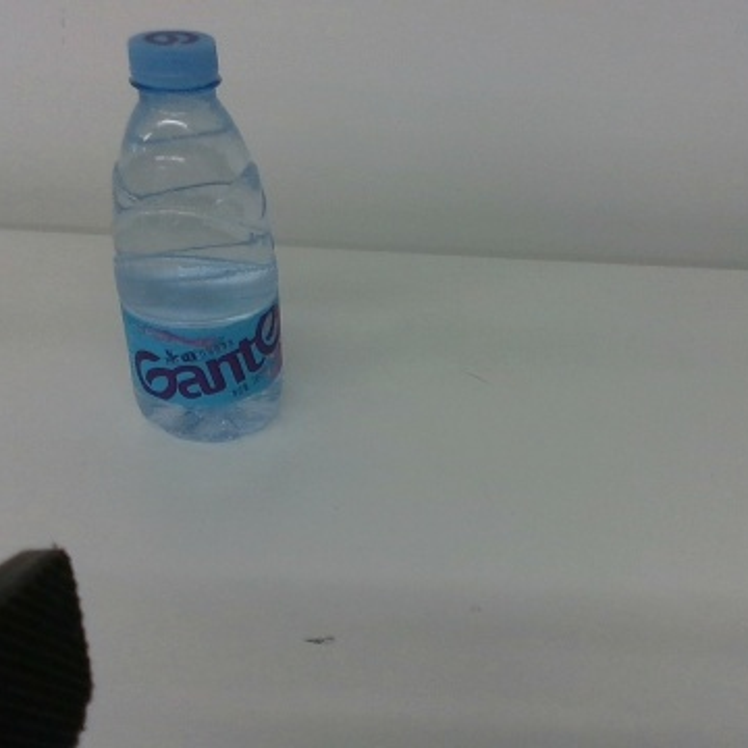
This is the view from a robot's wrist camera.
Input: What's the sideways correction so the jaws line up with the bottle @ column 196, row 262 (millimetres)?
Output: Maybe 90 mm to the left.
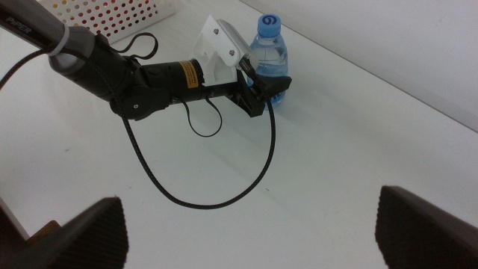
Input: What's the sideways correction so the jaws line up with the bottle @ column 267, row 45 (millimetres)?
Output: Maybe 35 mm to the right.
